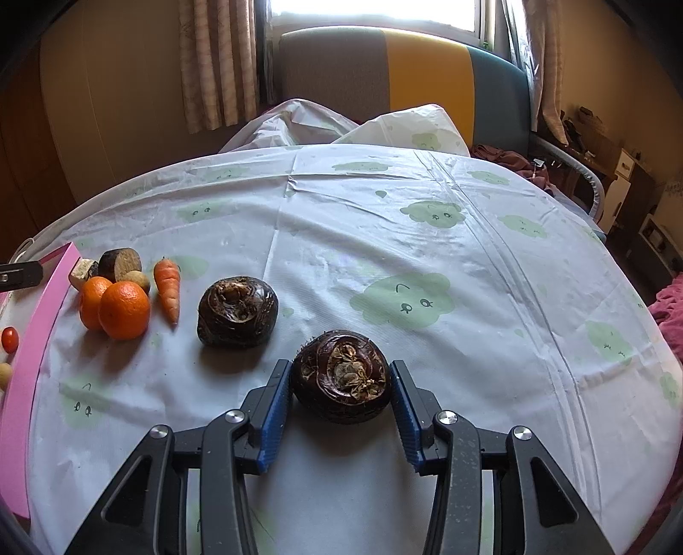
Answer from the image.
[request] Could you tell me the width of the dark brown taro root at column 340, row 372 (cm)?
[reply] 4.1 cm
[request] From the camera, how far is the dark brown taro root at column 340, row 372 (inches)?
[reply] 4.1 in
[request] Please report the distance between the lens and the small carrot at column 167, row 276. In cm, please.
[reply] 15.6 cm
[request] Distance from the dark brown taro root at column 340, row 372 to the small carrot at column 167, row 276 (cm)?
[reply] 14.0 cm
